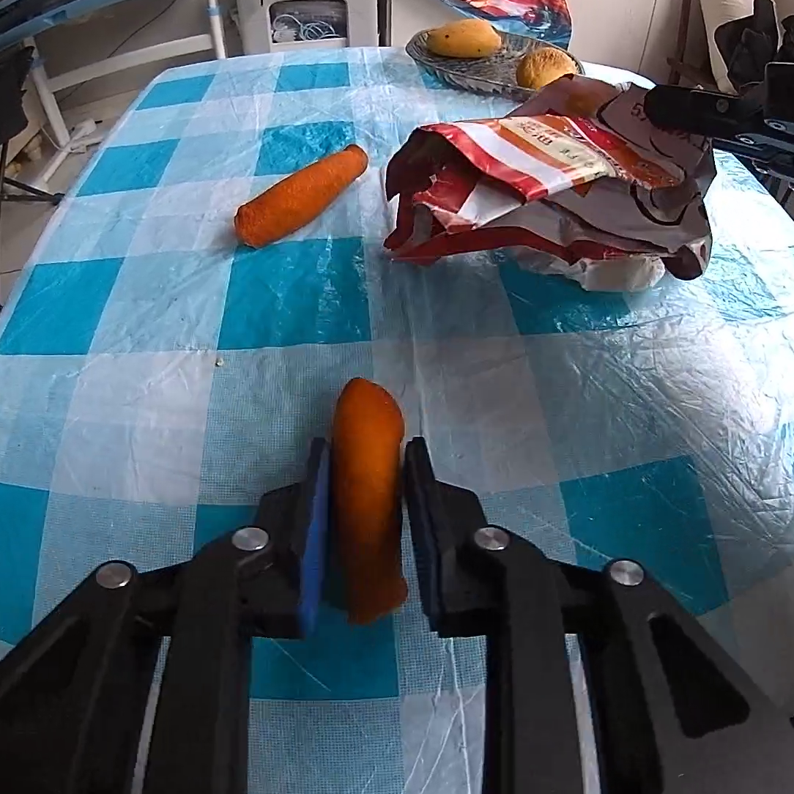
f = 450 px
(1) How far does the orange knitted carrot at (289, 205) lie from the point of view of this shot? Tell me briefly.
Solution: Close to 0.180 meters.
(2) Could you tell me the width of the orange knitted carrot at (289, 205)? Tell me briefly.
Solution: Just about 0.022 meters.
